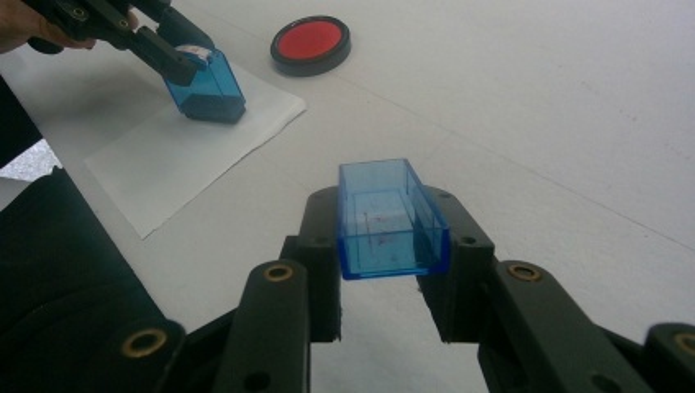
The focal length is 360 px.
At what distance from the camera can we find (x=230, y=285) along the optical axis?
0.20 m

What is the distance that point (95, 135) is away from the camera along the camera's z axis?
0.30m

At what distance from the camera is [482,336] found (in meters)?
0.08

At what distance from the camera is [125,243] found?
0.744ft

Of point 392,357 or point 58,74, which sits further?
point 58,74

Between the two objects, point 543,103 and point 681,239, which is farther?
point 543,103

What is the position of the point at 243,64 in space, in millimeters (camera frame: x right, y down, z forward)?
(-92, -117, 317)

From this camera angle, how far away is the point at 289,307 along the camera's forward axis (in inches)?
2.42

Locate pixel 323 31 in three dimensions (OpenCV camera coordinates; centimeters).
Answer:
(-2.0, -14.0, 30.3)

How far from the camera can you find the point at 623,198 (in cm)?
18.7

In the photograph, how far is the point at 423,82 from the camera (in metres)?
0.26

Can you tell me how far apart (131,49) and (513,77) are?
0.844 ft

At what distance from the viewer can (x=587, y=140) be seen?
0.21 meters

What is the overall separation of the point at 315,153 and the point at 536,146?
139 millimetres

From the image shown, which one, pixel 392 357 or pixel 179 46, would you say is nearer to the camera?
pixel 392 357

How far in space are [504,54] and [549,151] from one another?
9.6cm

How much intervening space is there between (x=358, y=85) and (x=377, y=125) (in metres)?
0.05

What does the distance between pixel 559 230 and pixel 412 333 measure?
9.4 centimetres

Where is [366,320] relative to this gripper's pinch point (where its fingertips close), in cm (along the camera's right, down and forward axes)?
(0.1, 5.5, 6.3)

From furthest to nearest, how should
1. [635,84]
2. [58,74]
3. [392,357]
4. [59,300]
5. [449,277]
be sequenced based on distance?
[58,74] > [635,84] > [59,300] > [392,357] > [449,277]

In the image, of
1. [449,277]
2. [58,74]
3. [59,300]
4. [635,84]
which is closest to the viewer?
[449,277]

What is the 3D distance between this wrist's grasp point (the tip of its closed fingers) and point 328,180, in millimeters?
118

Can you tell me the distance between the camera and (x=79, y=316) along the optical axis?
0.654 feet

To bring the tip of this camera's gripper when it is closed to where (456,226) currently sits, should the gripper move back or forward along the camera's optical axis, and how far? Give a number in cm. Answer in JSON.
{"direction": "back", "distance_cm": 3.0}

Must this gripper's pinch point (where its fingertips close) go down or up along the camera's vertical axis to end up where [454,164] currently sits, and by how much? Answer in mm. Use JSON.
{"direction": "up", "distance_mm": 26}

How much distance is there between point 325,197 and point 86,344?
17.9 centimetres

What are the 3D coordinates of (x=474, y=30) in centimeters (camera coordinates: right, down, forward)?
(10.4, -13.5, 28.8)
